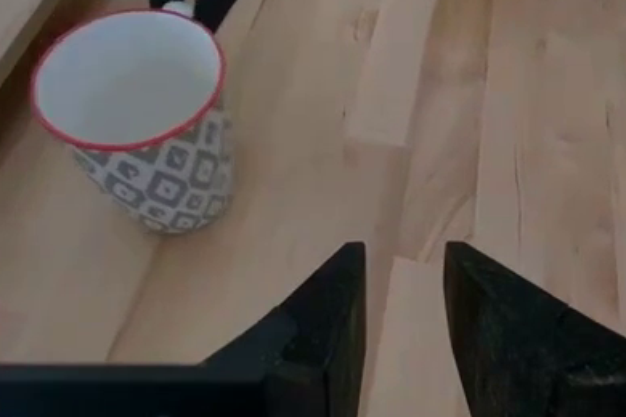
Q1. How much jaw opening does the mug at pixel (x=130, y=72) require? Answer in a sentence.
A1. From the image, the width of the mug at pixel (x=130, y=72) is estimated at 7.0cm.

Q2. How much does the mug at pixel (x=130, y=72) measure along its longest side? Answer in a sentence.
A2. Tip to tip, the mug at pixel (x=130, y=72) measures about 11.4cm.

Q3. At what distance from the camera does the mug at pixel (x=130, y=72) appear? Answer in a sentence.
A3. The mug at pixel (x=130, y=72) is at a depth of 26.5cm.

